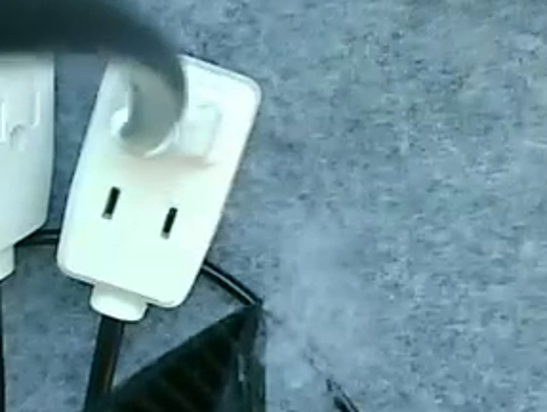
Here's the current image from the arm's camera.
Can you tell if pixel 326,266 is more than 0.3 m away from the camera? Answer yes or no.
no
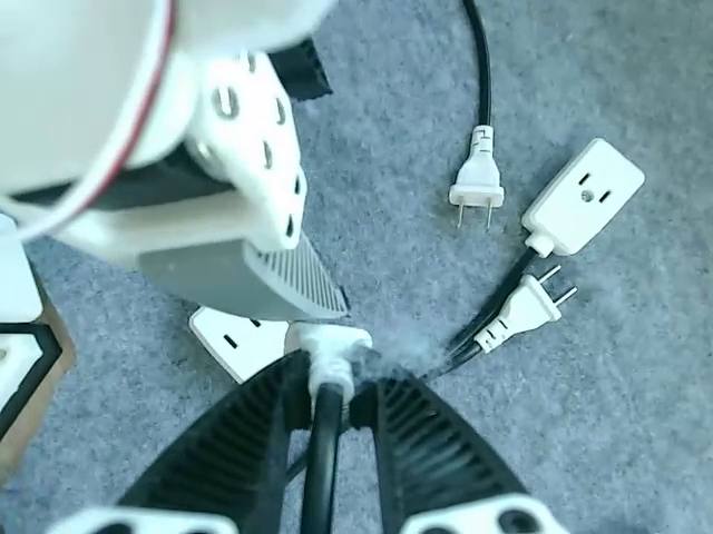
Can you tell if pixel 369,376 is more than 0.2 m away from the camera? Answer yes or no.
no
